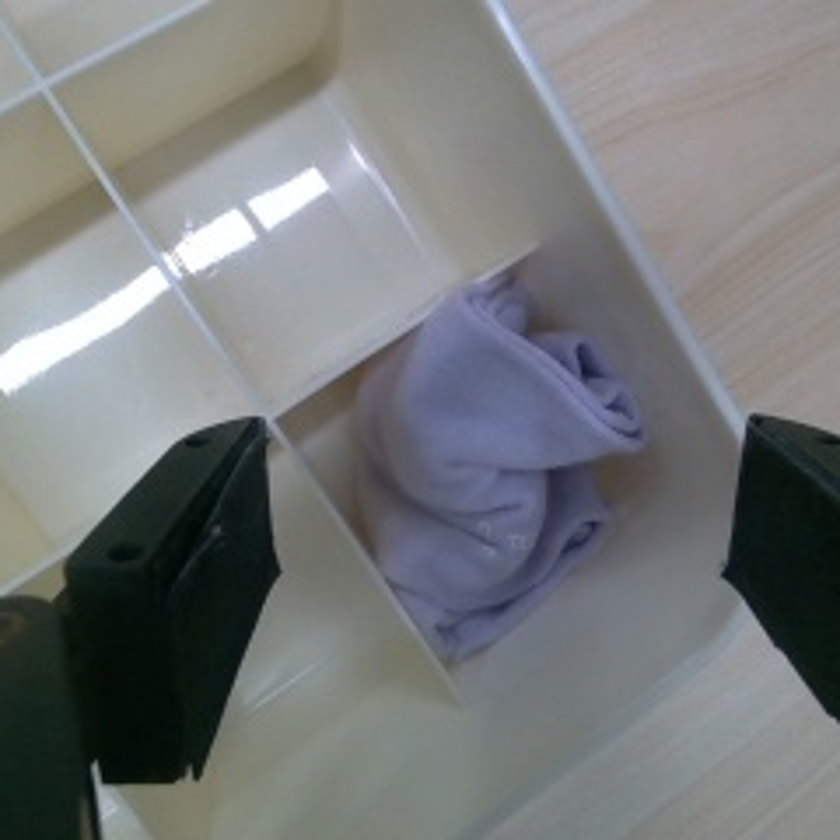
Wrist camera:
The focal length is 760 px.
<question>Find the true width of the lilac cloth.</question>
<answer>Approximately 5.9 centimetres</answer>
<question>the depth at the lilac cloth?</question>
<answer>Approximately 13.9 centimetres</answer>
